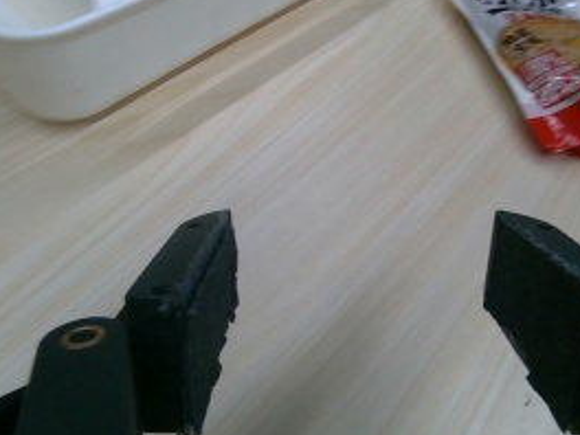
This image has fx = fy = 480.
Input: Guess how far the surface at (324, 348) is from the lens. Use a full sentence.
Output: Relative to the camera, the surface at (324, 348) sits at a depth of 162 millimeters.
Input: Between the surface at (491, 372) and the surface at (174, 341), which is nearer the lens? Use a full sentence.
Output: The nearer to the camera, of the surface at (174, 341) and the surface at (491, 372), is the surface at (174, 341).
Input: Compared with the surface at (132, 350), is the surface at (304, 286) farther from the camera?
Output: Yes.
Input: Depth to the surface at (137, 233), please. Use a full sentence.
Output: Seen from the camera, the surface at (137, 233) lies at a depth of 179 millimeters.
